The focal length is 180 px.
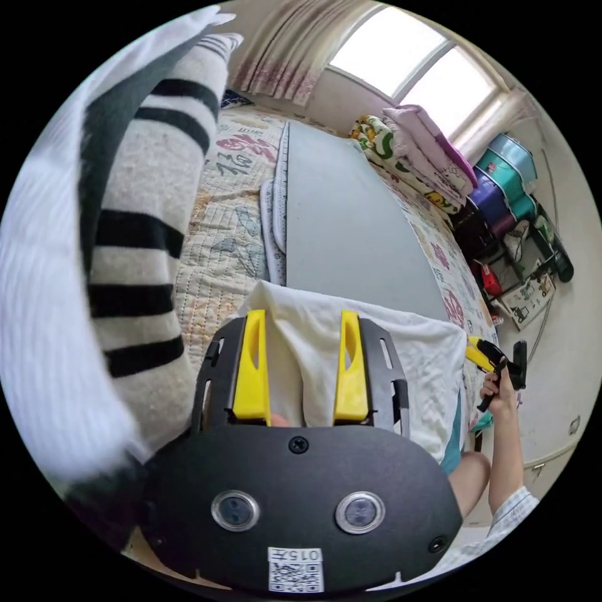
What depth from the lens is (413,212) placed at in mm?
790

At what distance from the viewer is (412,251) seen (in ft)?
1.640

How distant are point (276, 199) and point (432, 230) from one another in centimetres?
98.1

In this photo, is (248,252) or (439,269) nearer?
(248,252)

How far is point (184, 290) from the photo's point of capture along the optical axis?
217 millimetres

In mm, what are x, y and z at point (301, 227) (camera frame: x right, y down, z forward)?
(-2, -153, 321)

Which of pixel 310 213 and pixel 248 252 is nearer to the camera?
pixel 248 252

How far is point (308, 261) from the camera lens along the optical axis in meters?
0.292

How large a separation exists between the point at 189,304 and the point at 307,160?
60.4cm

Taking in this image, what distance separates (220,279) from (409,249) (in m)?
0.556

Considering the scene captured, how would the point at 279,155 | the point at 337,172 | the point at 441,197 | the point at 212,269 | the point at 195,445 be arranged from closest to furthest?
the point at 195,445 → the point at 212,269 → the point at 279,155 → the point at 337,172 → the point at 441,197

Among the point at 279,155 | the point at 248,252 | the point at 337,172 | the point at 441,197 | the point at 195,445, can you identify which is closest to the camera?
the point at 195,445

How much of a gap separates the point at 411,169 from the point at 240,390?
1572 mm

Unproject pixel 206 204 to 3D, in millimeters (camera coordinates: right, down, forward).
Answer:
(-195, -207, 290)

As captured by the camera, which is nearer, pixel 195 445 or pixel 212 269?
pixel 195 445

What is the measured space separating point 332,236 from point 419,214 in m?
0.922

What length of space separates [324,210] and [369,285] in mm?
208

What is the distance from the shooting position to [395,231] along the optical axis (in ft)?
1.650

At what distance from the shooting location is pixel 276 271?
0.280 meters

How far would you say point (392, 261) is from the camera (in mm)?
407

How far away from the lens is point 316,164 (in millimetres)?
505

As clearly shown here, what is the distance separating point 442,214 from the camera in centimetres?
119.5

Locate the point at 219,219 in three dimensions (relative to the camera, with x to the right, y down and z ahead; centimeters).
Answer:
(-15.7, -16.3, 28.7)
